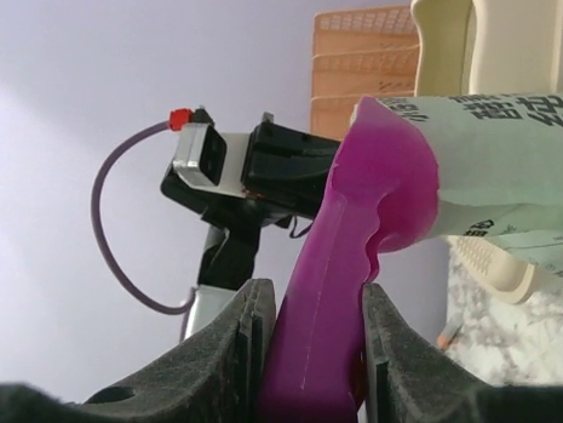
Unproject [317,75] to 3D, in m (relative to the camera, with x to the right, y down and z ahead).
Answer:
(0.075, -0.268, 1.046)

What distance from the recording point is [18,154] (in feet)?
3.587

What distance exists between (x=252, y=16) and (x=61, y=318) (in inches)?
28.05

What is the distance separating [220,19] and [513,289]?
0.824 metres

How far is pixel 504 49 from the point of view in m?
0.423

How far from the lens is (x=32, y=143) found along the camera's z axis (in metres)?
1.092

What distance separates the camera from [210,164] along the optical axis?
455mm

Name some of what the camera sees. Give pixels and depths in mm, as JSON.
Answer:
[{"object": "scoop", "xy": [354, 221], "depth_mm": 157}]

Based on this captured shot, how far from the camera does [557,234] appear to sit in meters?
0.231

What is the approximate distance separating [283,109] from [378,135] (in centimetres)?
89.2

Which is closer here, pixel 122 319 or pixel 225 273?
pixel 225 273

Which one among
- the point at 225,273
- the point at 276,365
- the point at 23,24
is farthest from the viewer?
the point at 23,24

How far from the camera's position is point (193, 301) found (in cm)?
61.5

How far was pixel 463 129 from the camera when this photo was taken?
0.725 ft

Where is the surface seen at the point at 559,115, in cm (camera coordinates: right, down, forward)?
(12.7, -4.4, 22.8)

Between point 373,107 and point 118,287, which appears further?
point 118,287

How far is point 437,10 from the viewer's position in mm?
624

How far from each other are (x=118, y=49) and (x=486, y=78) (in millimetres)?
846
